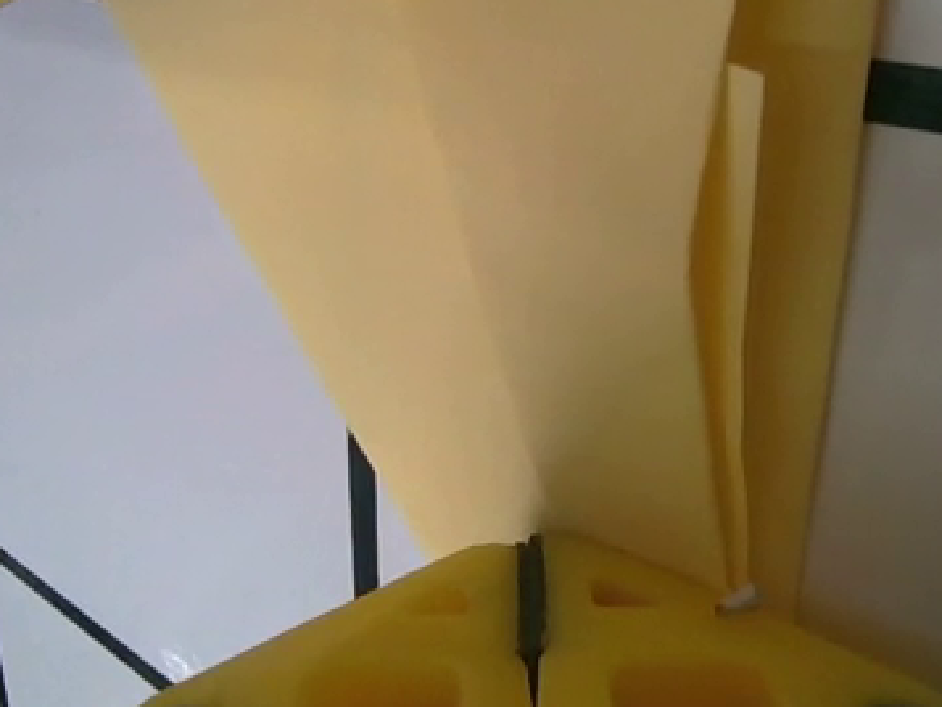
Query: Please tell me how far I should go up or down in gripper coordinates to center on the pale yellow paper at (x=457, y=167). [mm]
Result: up: 38 mm
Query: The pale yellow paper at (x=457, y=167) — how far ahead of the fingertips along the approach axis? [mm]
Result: about 11 mm
